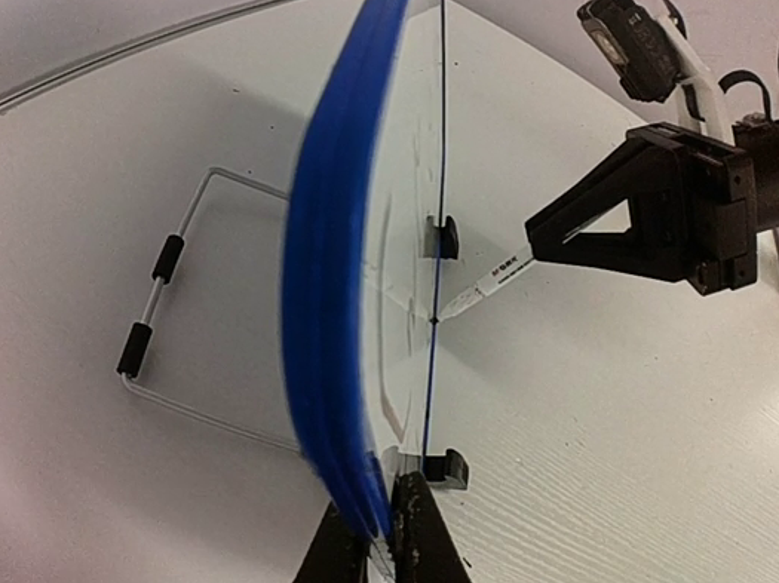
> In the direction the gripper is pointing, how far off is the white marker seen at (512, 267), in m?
It's 0.157 m.
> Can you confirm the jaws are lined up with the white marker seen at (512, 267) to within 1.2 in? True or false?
false
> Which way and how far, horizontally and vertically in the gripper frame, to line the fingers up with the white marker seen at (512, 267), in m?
Move the gripper 0.063 m to the right and 0.037 m down.
